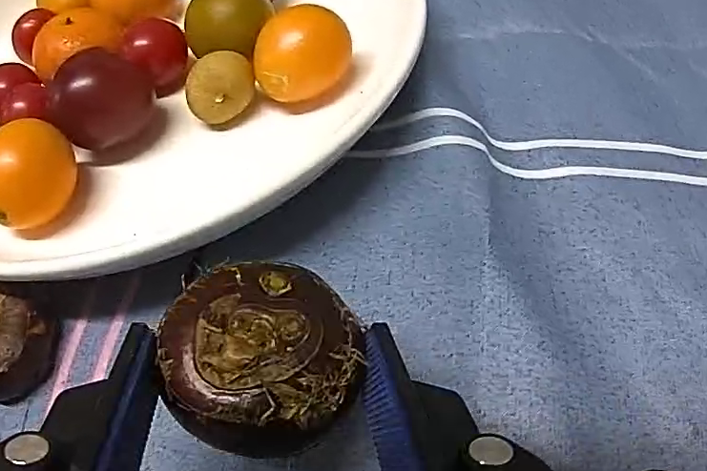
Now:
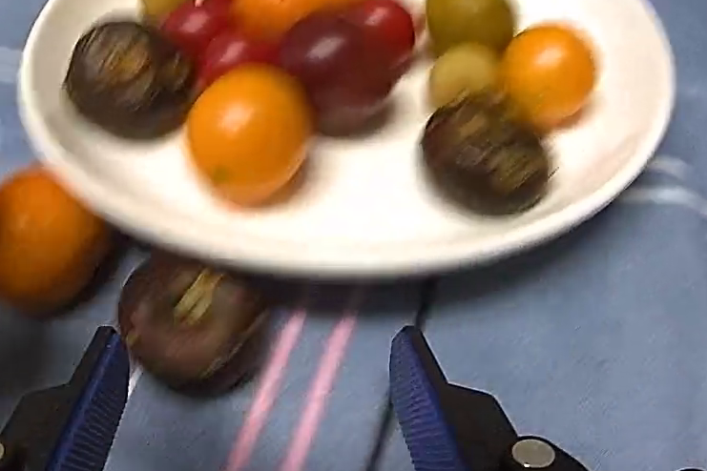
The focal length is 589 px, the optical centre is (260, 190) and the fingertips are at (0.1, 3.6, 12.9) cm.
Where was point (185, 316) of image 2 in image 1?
out of view
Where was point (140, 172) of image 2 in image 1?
out of view
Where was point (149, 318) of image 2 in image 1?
out of view
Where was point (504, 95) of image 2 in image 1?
[257, 84]
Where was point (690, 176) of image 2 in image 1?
[478, 116]
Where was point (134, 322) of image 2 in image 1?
out of view
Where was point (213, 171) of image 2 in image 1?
out of view
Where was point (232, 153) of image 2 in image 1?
[5, 192]
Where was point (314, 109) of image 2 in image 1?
[80, 137]
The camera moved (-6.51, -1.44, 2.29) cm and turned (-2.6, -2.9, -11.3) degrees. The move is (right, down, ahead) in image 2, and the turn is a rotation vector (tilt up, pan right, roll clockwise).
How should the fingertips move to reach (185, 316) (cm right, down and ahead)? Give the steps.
Same point in image 1: out of view, so can't triangulate
Depth by eye ~ 15.0 cm
Right of the camera = (x - centre x) * depth / focal length = (185 - 260) * 15.0 / 589 = -1.9 cm
Down from the camera = (y - centre y) * depth / focal length = (316 - 190) * 15.0 / 589 = 3.2 cm
From the fingertips = (right, down, depth) - fingertips = (-1.9, 3.2, 15.0) - (0.1, 3.6, 12.9) = (-2.0, -0.4, 2.1) cm
If I closed now, would that point be between the fingertips? no
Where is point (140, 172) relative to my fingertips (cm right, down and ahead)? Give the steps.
Same point in image 1: out of view, so can't triangulate
Depth by eye ~ 19.7 cm
Right of the camera = (x - centre x) * depth / focal length = (140 - 260) * 19.7 / 589 = -4.0 cm
Down from the camera = (y - centre y) * depth / focal length = (172 - 190) * 19.7 / 589 = -0.6 cm
From the fingertips = (right, down, depth) - fingertips = (-4.0, -0.6, 19.7) - (0.1, 3.6, 12.9) = (-4.1, -4.2, 6.8) cm
If I closed now, would that point be between the fingertips? no
